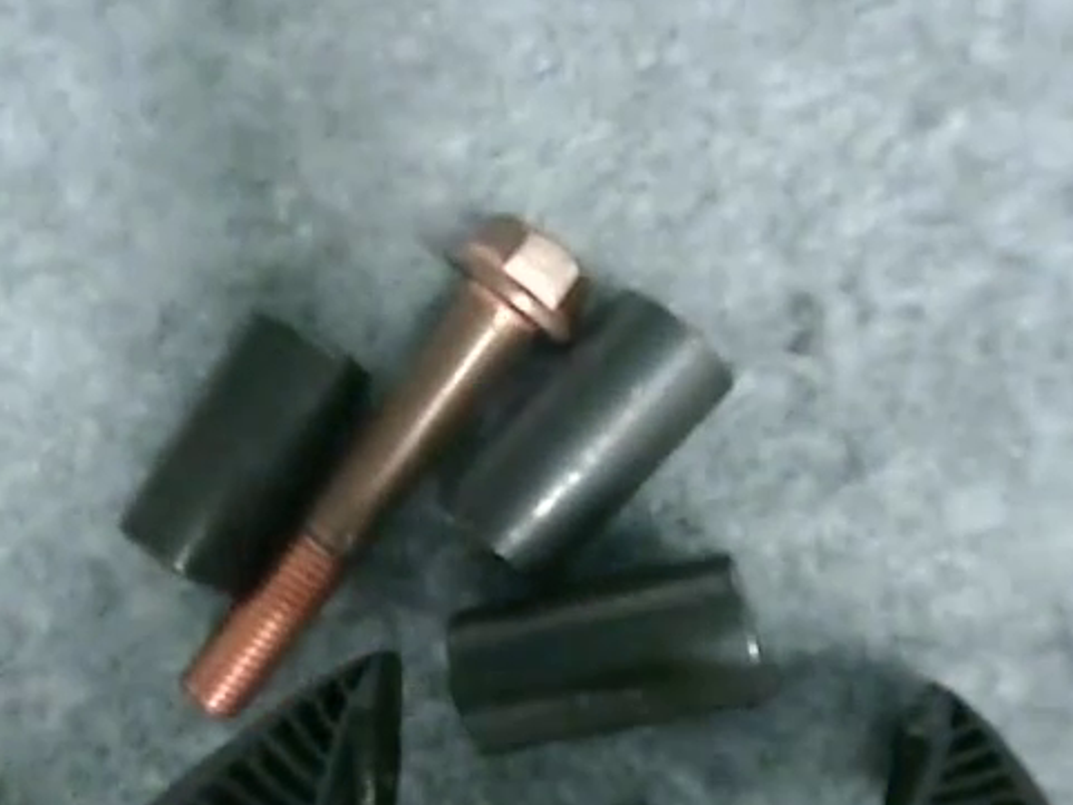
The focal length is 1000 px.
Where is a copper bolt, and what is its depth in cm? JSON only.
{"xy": [523, 284], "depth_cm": 11.8}
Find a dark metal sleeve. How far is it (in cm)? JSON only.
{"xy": [650, 645], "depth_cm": 10.9}
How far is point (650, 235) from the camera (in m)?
0.128
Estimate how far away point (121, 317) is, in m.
0.146
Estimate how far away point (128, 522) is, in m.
0.127
